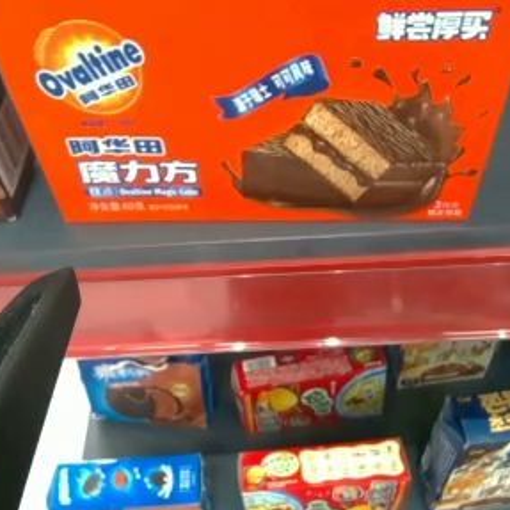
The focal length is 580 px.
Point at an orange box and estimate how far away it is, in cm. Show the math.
Position in the image: (276, 109)
Edge pixels: (20, 111), (500, 111)
Span in the image = 500 - 20 = 480 px
True span ≈ 16.2 cm
Depth = focal length · true span / span in the image = 580 · 16.2 / 480 = 19.6 cm
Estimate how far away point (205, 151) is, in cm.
20.8
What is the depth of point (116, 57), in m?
0.182
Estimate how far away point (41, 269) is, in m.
0.234
